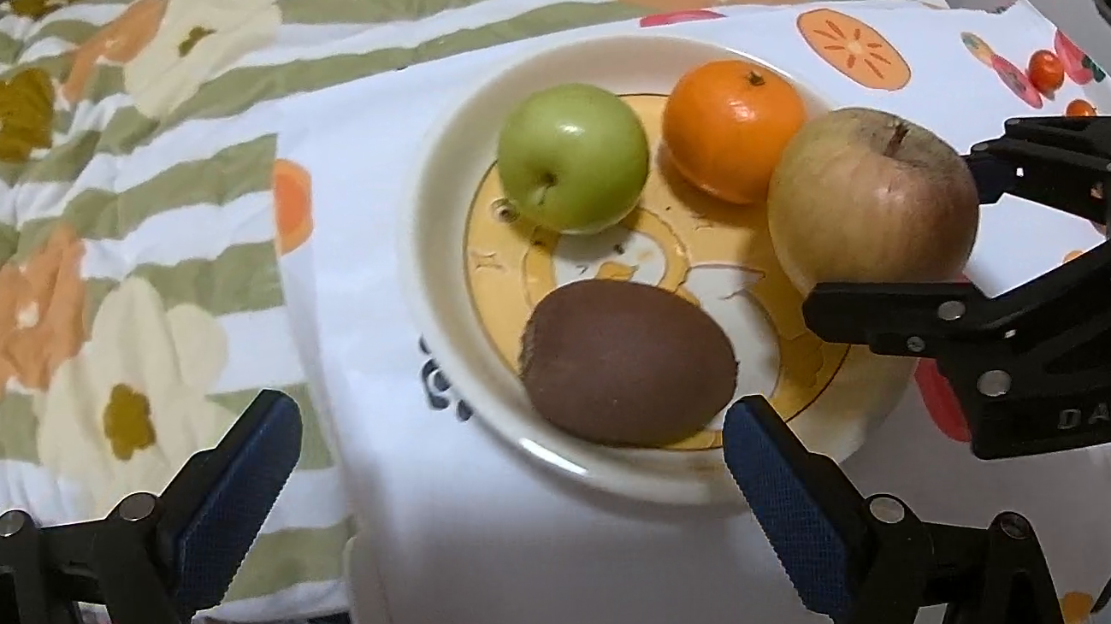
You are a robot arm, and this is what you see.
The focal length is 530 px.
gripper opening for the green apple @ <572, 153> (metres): 0.05
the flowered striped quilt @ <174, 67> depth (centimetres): 58
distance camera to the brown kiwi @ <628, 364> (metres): 0.14
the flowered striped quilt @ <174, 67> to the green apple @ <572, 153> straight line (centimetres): 67
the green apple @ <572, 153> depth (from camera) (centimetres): 17
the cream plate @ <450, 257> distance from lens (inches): 7
